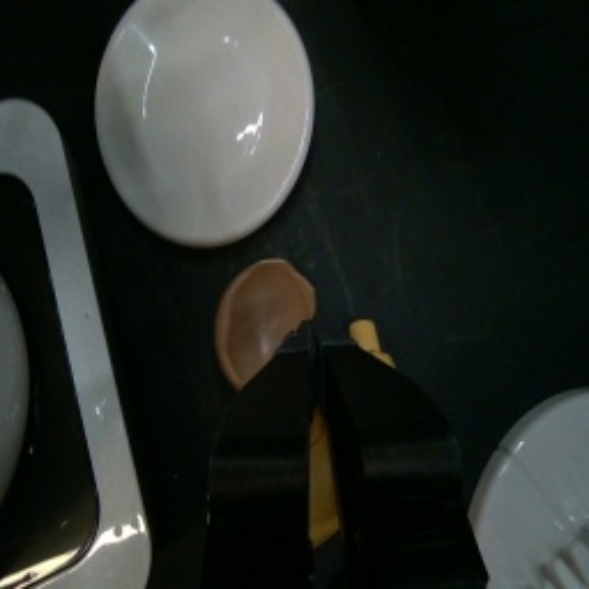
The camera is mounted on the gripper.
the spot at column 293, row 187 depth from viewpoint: 17.3 cm
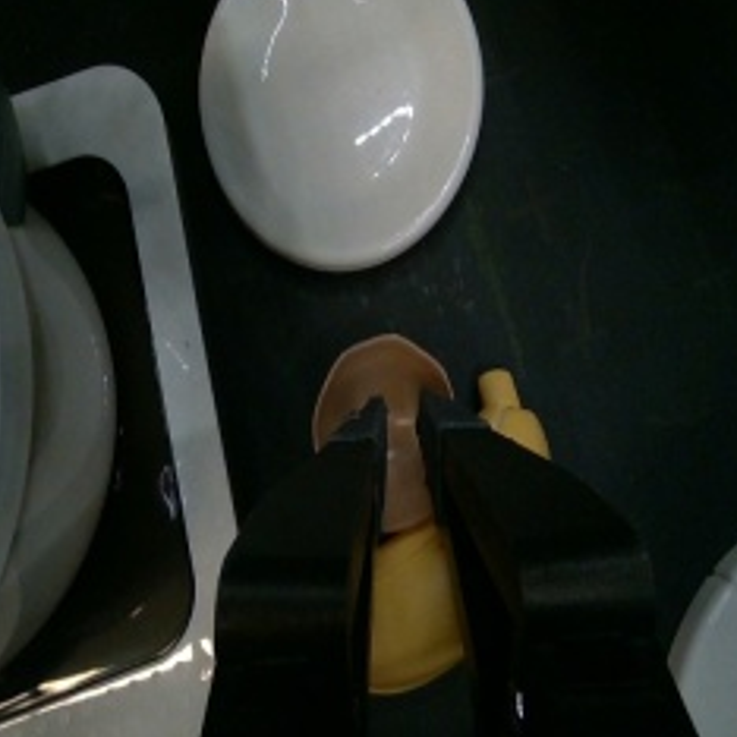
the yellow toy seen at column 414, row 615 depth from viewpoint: 13.6 cm
